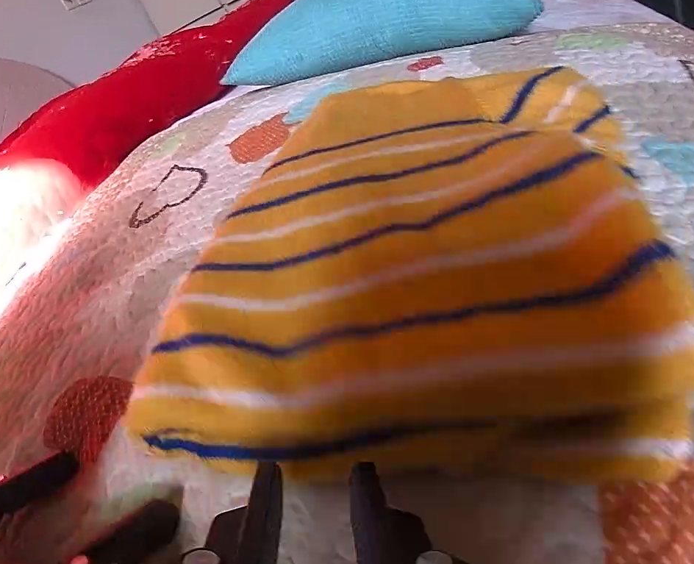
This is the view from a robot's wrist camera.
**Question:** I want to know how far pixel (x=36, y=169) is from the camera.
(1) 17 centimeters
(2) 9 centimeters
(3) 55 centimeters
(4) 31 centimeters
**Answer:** (3) 55 centimeters

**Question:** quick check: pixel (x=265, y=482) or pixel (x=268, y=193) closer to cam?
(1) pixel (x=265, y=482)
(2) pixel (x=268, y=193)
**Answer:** (1) pixel (x=265, y=482)

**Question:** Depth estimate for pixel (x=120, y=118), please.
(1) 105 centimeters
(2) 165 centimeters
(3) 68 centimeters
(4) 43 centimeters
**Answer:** (3) 68 centimeters

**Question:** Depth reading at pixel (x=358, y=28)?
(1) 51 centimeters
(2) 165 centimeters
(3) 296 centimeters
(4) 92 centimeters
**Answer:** (1) 51 centimeters

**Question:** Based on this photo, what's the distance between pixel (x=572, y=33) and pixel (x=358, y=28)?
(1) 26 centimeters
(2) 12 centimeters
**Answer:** (1) 26 centimeters

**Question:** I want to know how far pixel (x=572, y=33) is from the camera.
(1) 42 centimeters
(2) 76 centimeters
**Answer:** (1) 42 centimeters

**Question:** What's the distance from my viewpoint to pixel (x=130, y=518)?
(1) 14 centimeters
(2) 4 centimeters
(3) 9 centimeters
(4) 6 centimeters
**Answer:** (1) 14 centimeters

